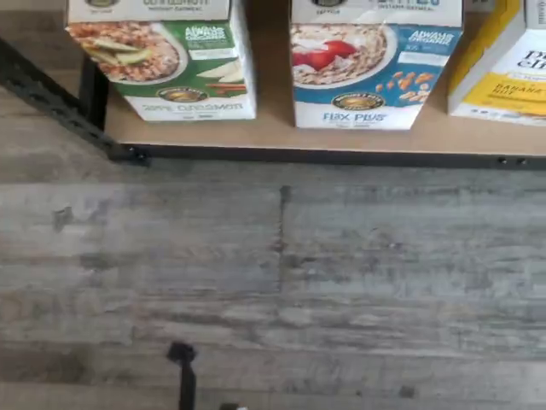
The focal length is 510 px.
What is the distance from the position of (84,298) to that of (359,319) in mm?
341

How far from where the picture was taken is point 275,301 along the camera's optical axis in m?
0.63

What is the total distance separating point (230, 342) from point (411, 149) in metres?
0.31

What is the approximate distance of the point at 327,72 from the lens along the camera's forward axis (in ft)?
1.44

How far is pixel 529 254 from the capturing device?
616 millimetres

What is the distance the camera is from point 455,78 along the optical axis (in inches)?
21.46

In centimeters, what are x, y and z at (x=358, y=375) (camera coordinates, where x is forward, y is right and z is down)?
(61.1, 9.3, 19.0)

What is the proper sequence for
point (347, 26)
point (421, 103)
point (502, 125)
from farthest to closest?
point (502, 125)
point (421, 103)
point (347, 26)

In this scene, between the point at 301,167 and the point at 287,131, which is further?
the point at 301,167

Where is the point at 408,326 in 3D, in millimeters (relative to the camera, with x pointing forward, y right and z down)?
(614, 152, 133)

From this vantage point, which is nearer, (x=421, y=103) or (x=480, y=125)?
(x=421, y=103)

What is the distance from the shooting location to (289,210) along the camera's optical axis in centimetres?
64.2

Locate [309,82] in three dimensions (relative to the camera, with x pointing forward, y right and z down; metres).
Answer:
(0.456, 0.026, -0.117)

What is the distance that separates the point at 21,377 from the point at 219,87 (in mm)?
441

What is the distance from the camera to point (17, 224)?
66.5 centimetres

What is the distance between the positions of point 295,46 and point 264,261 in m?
0.30

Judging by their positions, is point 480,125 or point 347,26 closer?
point 347,26

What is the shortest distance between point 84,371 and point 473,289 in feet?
1.58

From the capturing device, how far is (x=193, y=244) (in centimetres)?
64.5

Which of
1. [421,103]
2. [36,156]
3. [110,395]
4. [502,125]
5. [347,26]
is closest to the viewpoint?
[347,26]

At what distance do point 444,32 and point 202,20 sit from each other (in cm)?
17.6

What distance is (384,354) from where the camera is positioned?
2.007 feet

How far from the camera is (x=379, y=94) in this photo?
1.548ft
